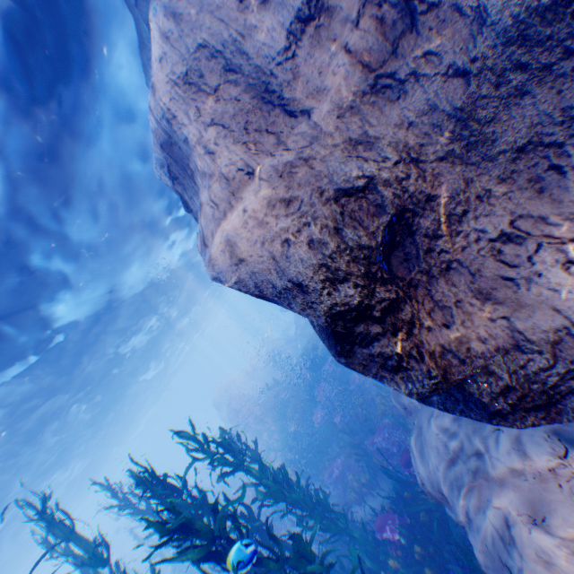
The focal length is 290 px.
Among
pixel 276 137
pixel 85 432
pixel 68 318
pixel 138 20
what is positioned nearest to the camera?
pixel 276 137

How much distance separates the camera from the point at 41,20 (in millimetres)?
5207

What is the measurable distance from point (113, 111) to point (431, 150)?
841 centimetres

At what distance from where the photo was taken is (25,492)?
61.2 feet

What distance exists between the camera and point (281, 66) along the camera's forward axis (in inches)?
144

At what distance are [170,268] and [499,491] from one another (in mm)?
18440

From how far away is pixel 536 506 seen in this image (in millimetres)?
2875

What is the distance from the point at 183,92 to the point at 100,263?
9.35 meters

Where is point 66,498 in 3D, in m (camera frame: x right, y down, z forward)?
(-23.66, 22.70, 30.84)

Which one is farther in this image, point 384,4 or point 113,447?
point 113,447

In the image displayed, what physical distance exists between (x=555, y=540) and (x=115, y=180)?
11934 millimetres

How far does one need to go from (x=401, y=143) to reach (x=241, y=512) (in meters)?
7.81

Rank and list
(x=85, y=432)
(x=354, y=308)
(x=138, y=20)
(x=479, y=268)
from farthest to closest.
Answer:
(x=85, y=432)
(x=138, y=20)
(x=479, y=268)
(x=354, y=308)

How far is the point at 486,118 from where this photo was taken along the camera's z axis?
288cm

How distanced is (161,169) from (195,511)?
21.1ft

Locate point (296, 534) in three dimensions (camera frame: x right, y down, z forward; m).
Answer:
(0.15, 4.02, 4.66)

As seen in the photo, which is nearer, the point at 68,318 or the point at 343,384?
the point at 68,318

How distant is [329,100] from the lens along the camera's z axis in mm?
3389

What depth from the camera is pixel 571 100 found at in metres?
2.65

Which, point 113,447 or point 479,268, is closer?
point 479,268

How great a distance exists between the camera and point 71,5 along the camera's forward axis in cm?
548

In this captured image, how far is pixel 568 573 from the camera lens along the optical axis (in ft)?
8.48

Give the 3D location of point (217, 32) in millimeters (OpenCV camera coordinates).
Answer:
(-967, -3537, 3992)
